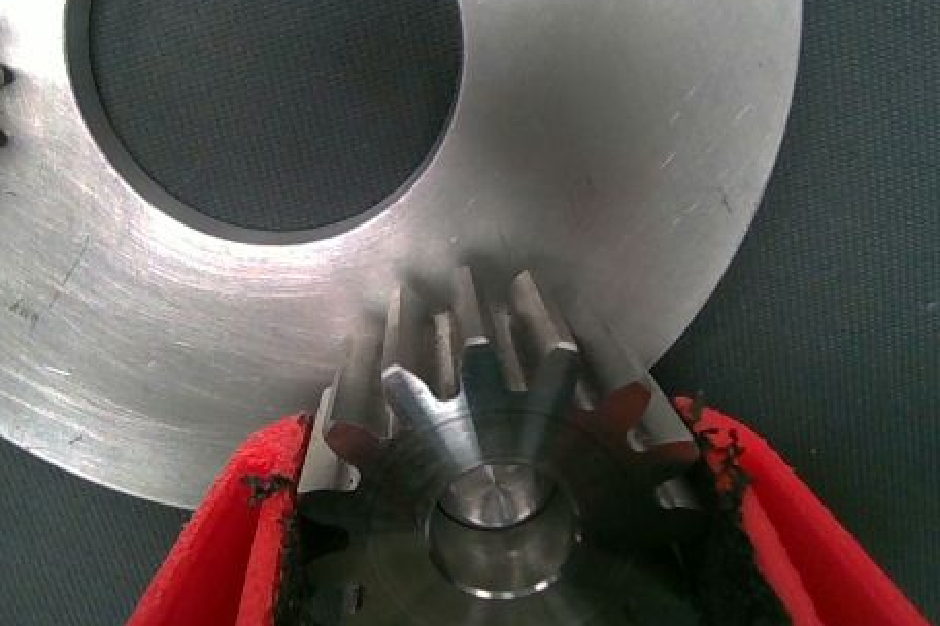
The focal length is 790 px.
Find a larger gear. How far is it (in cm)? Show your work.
Location: (497, 493)
Edges: (337, 377), (634, 603)
Apparent size = sqrt((634 - 337)^2 + (603 - 377)^2) = 373 px
Real size ≈ 3.9 cm
Depth = focal length * real size / apparent size = 790 * 3.9 / 373 = 8.3 cm
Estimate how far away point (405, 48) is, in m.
0.108
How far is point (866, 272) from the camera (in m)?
0.120
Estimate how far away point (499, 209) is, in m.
0.109
